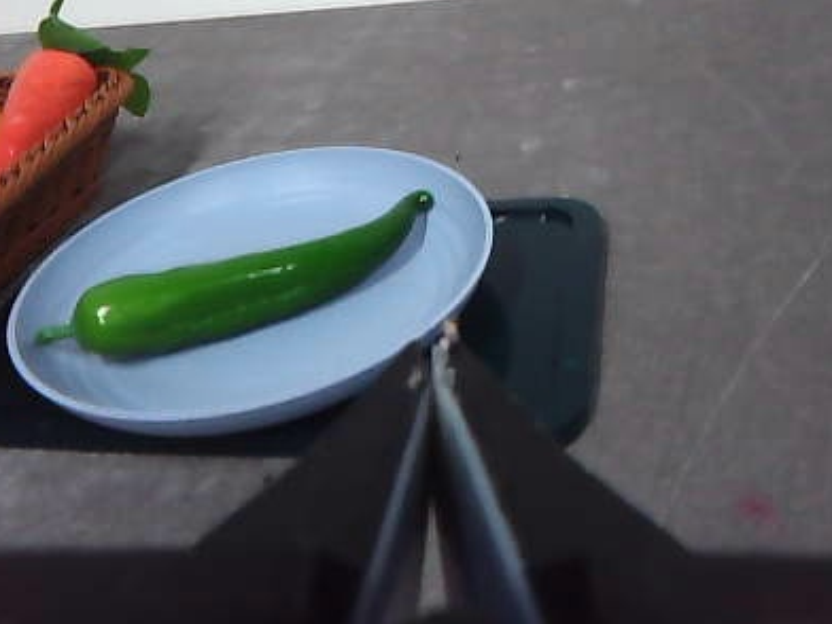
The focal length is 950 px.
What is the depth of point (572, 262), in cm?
40.7
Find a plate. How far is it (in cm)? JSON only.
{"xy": [272, 374], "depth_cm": 36.4}
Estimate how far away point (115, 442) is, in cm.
35.4
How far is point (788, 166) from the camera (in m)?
0.46
